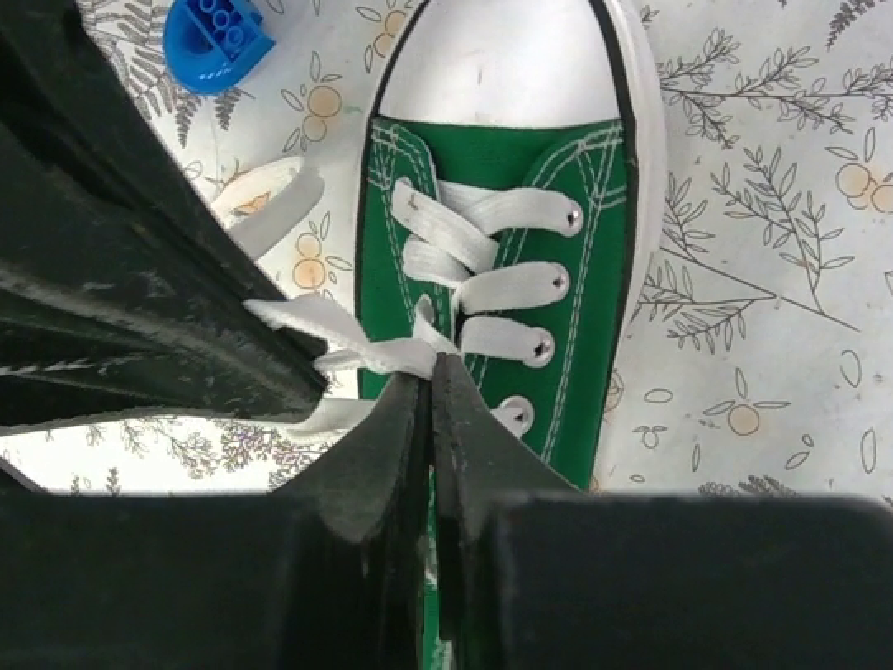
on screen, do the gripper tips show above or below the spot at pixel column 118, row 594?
above
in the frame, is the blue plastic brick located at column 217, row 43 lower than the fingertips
no
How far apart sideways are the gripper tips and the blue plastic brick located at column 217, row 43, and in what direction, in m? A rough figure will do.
left by 0.07 meters
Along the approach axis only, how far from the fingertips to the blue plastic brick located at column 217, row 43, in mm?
134 millimeters
